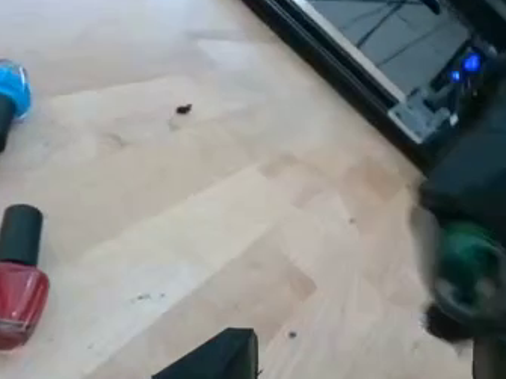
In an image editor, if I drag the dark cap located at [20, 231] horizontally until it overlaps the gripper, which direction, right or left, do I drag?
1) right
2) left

1

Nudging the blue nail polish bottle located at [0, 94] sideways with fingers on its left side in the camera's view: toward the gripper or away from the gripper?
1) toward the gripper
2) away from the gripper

1

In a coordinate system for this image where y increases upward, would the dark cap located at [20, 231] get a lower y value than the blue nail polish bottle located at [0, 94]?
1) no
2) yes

2

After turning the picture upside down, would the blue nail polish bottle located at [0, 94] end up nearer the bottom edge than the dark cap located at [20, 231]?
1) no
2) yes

2

